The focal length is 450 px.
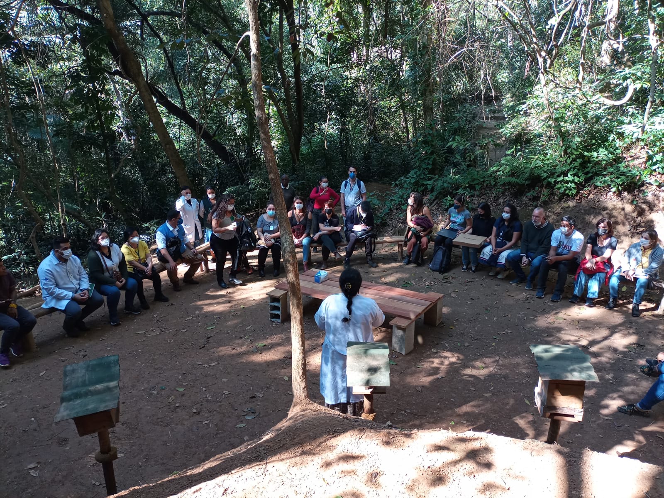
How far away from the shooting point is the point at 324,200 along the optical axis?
8.41m

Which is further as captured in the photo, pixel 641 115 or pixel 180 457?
pixel 641 115

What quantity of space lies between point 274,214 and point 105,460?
17.3 ft

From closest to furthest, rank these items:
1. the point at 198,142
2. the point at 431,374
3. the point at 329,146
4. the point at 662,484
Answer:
the point at 662,484 → the point at 198,142 → the point at 431,374 → the point at 329,146

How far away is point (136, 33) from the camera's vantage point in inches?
500

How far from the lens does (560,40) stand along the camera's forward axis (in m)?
6.61

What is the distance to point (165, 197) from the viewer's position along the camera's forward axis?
13.8 meters

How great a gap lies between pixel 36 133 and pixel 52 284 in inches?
295

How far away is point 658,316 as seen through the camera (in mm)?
5891

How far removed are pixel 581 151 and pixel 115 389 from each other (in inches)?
334

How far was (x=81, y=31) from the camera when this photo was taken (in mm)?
9367

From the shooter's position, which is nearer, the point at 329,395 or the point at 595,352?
the point at 329,395

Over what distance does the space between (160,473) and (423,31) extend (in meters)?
8.62

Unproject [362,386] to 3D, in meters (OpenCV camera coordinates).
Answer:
(0.22, 0.99, 3.26)

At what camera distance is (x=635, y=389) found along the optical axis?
4539 mm

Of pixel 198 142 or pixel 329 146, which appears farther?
pixel 329 146

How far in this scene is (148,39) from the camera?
1494cm

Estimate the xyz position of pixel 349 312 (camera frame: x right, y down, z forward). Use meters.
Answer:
(0.14, 0.51, 3.63)

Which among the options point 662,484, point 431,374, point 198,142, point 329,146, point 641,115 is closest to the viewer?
point 662,484

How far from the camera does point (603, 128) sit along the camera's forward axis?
8188 mm

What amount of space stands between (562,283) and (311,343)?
3763mm

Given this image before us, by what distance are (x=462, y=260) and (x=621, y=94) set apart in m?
5.04

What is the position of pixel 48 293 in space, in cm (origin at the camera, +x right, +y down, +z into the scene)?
(-367, 57, 584)
